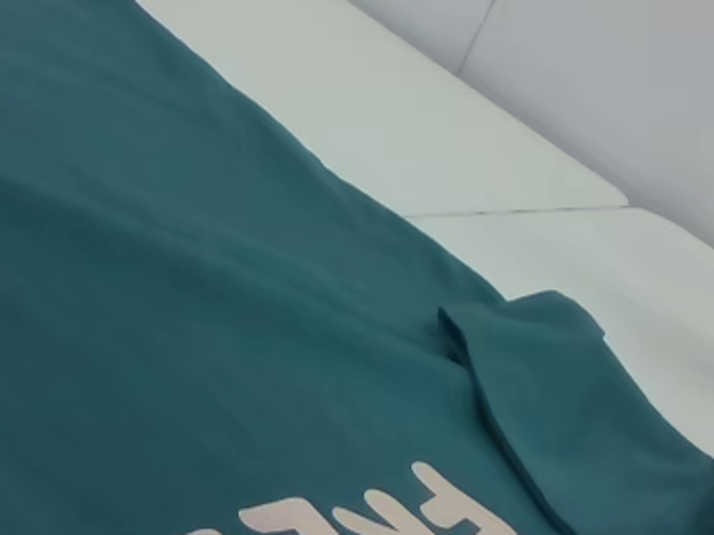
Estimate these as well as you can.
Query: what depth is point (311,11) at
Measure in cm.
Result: About 98.5 cm.
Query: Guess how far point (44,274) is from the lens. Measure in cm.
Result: About 45.0 cm.
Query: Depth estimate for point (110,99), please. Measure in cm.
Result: About 62.9 cm.
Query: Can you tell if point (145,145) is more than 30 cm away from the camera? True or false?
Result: True.
